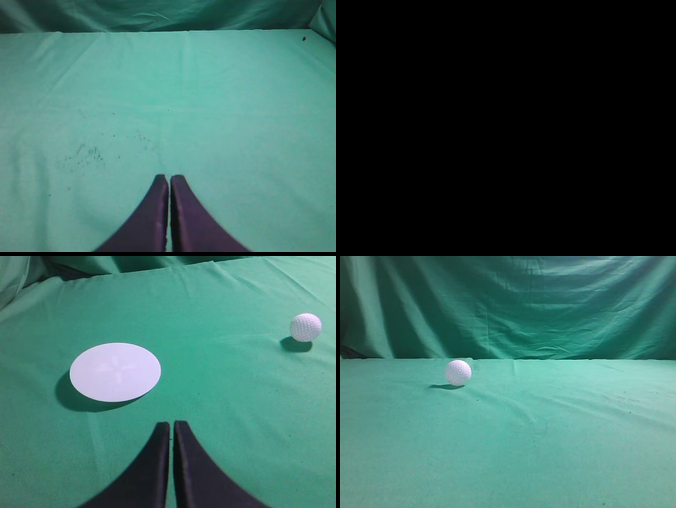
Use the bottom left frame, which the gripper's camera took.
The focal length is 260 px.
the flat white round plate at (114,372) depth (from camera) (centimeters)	34.6
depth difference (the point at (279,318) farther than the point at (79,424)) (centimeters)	14.5
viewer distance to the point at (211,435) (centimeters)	26.7
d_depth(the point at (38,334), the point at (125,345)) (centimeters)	6.6
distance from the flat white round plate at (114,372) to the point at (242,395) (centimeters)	16.7
